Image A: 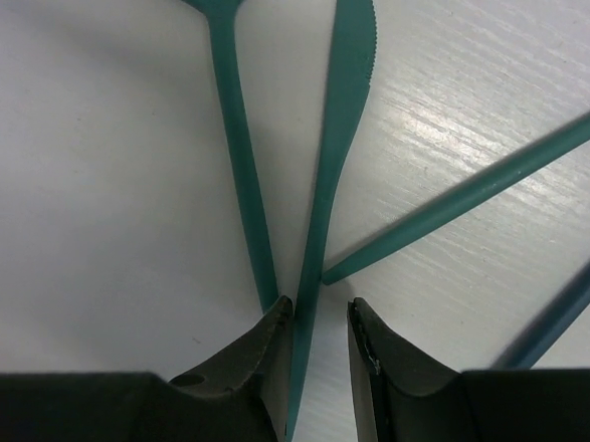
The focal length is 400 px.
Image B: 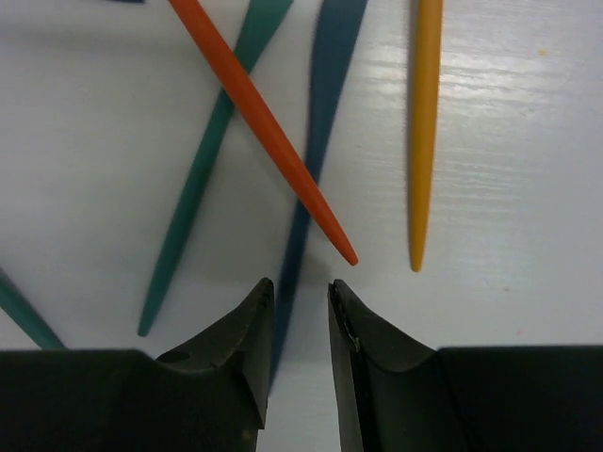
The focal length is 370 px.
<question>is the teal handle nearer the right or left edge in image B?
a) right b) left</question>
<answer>b</answer>
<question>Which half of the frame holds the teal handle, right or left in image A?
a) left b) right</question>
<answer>b</answer>
